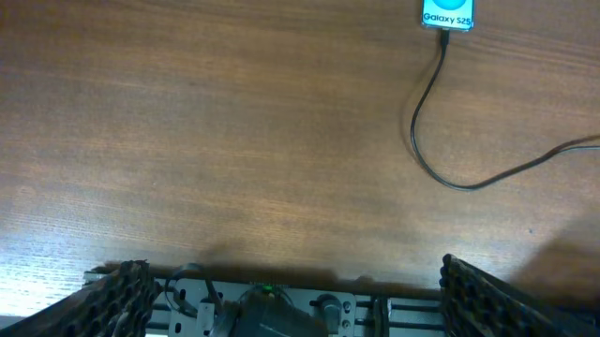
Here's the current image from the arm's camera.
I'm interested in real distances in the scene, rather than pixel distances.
Query: Judging from the image, how far is point [124, 89] from point [397, 266]? Roughly is fine. Use a full sentence.
Result: A string stretched from point [124, 89] to point [397, 266] would measure 40 cm.
Query: Range to point [226, 31]? Roughly is fine. Use a full sentence.
Result: The distance between the lens and point [226, 31] is 38 cm.
Query: Looking at this photo, what's the depth of point [306, 117]? Roughly is fine. Use a full sentence.
Result: From the lens, point [306, 117] is about 38 cm away.
Query: In three-dimensional space, how far apart are point [306, 117] and point [171, 58]? Roughly is fine. Use a full sentence.
Result: The real-world distance between point [306, 117] and point [171, 58] is approximately 18 cm.
Query: How far do you reckon point [534, 188] is from point [84, 42]? Roughly is fine. Use a full sentence.
Result: The direct distance between point [534, 188] and point [84, 42] works out to 60 cm.
Query: how far away is point [397, 266] from the camera in this shot
Roughly is fine. Use a full sentence.
Result: Measured from the camera, point [397, 266] is 37 cm away.
Query: From the camera, how far is point [534, 188]? Roughly is fine. Use a full sentence.
Result: Point [534, 188] sits 40 cm from the camera.
Query: Let me know the depth of point [84, 42]. Roughly is fine. Use a full sentence.
Result: The camera sees point [84, 42] at a depth of 37 cm.
